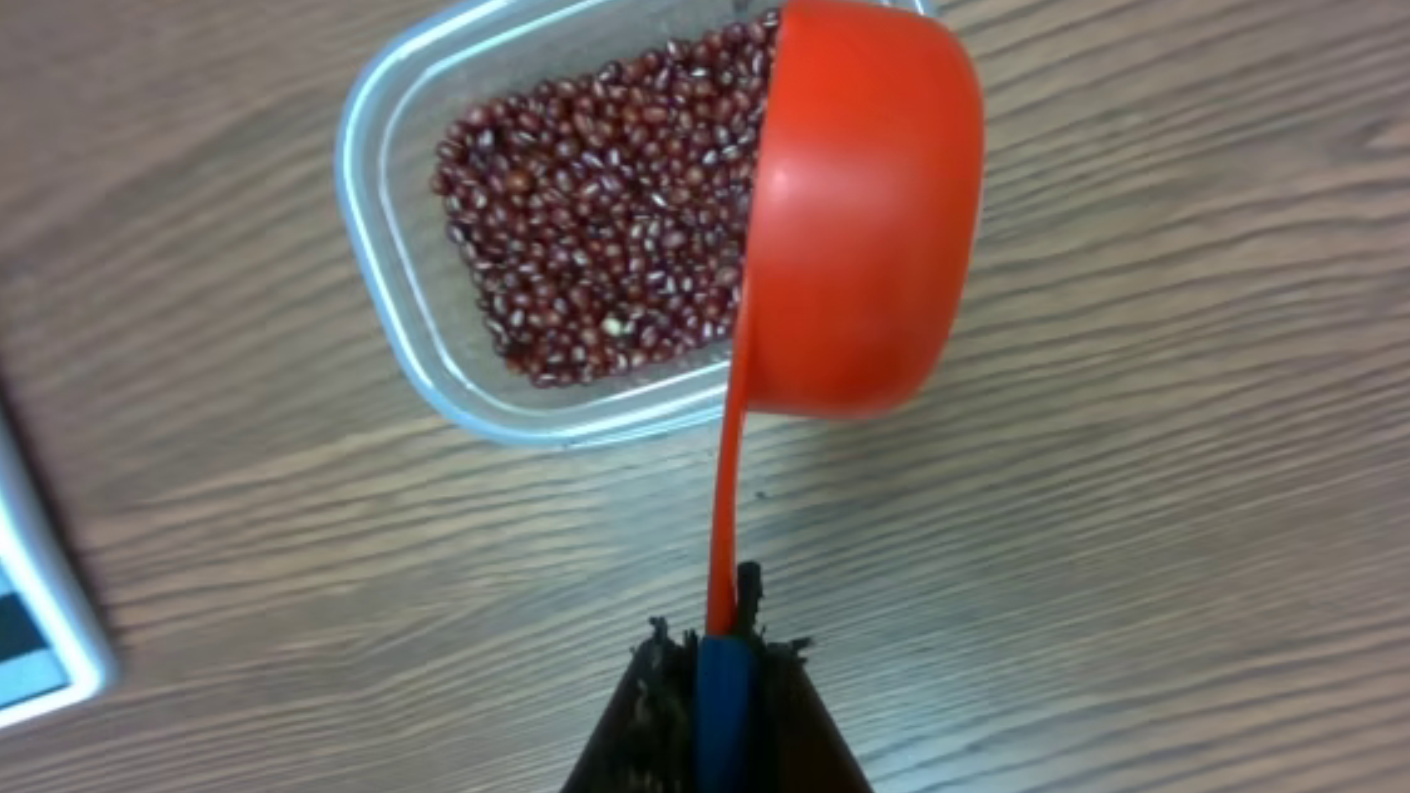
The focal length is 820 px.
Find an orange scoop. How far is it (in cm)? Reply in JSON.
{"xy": [866, 184], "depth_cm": 11.3}
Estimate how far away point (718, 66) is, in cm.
24.7
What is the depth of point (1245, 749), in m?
0.289
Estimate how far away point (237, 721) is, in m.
0.309
